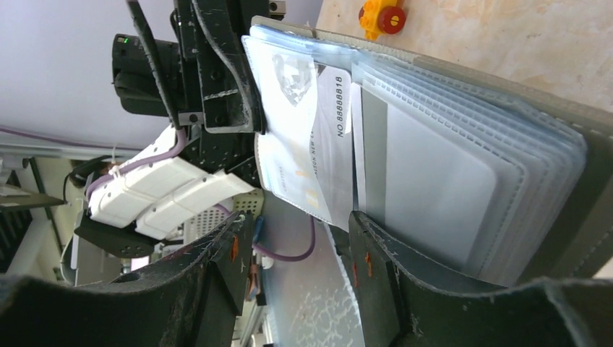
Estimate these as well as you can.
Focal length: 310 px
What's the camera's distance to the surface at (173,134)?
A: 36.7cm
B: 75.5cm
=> A
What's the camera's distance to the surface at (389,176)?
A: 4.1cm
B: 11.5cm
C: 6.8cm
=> B
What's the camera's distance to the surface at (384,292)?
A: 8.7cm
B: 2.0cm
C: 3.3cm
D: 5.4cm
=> A
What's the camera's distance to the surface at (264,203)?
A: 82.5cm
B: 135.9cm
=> A
